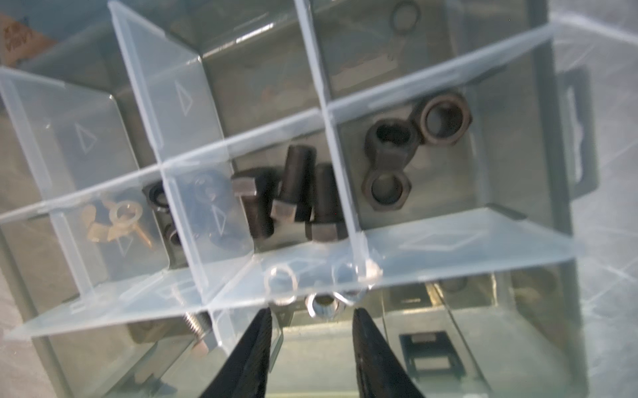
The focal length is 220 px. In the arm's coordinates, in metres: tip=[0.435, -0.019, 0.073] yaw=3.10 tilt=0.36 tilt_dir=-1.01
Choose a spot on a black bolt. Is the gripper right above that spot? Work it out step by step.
Black bolt: at (326, 205)
Spot straight below the gripper: (327, 259)
Gap right in the image ≈ 0.001 m
Gap up in the image ≈ 0.038 m
Image right, in the arm's axes = (cos(yaw), sin(yaw)) = (cos(3.10), sin(3.10)) = (-0.999, 0.042)
Image up, in the arm's axes = (-sin(yaw), cos(yaw)) = (-0.042, -0.999)
Move = gap right × image right + gap up × image up = 0.001 × (-0.999, 0.042) + 0.038 × (-0.042, -0.999) = (-0.003, -0.038) m
New position = tip + move = (0.435, -0.019) + (-0.003, -0.038) = (0.432, -0.057) m
Distance to move = √((-0.003)² + (-0.038)²) = 0.038 m
Lined up (within 0.02 m)? 0.038 ≥ 0.02, so no
